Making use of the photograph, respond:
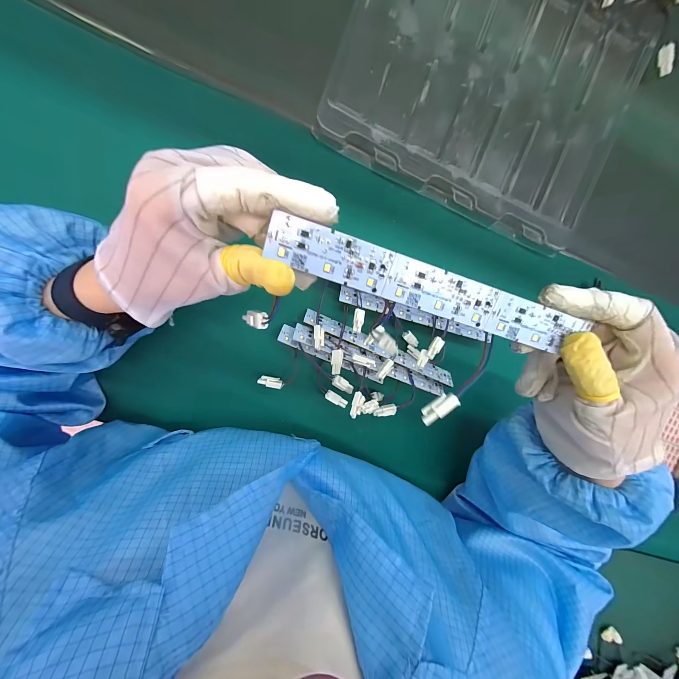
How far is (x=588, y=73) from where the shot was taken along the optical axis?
1.068 feet

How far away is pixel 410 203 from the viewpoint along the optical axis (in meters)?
0.34

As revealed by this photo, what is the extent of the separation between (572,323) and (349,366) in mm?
202

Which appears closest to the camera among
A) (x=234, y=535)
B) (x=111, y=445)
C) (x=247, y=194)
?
(x=247, y=194)

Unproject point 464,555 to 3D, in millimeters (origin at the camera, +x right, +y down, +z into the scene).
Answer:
(115, 199, 262)

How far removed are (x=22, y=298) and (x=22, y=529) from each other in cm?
12.9

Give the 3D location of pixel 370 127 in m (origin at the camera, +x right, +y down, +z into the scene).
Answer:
(0.031, -0.211, 0.284)

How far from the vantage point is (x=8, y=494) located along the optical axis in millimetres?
166

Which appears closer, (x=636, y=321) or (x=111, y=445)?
(x=636, y=321)

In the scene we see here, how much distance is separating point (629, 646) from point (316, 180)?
0.87 meters

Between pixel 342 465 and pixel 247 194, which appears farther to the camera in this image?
pixel 342 465

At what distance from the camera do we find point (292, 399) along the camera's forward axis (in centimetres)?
34.3

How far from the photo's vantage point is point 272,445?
25.1cm

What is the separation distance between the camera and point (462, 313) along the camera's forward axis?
160 millimetres

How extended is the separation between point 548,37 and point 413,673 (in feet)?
1.88

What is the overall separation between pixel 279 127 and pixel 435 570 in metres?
0.44

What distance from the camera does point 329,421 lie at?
1.161 ft

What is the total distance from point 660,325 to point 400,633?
0.743ft

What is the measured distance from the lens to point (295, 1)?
30.0cm

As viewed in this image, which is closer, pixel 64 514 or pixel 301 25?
pixel 64 514

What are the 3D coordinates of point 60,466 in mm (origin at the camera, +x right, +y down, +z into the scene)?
(-194, 88, 198)

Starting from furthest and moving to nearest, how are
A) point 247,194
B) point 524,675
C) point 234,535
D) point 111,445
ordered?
point 111,445 → point 524,675 → point 234,535 → point 247,194

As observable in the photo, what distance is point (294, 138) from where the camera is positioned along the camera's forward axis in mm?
308
